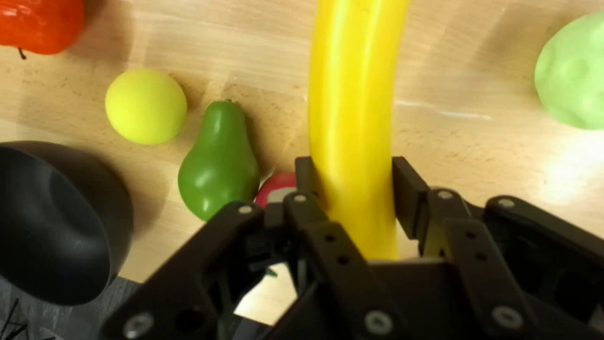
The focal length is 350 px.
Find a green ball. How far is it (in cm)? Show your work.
Pixel: (569, 70)
Edge pixels: (569, 23), (569, 124)
Size in the image = 124 − 23 = 101 px
Real size ≈ 5.6 cm
Depth = focal length × real size ÷ size in the image = 350 × 5.6 ÷ 101 = 19.4 cm
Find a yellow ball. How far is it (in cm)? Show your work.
Pixel: (145, 99)
Edge pixels: (146, 69), (146, 144)
Size in the image = 144 − 69 = 75 px
Real size ≈ 5.6 cm
Depth = focal length × real size ÷ size in the image = 350 × 5.6 ÷ 75 = 26.1 cm
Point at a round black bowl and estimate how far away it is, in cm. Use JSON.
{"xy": [66, 204], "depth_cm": 38.2}
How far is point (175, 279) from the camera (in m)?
0.087
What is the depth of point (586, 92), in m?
0.180
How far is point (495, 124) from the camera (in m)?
0.247
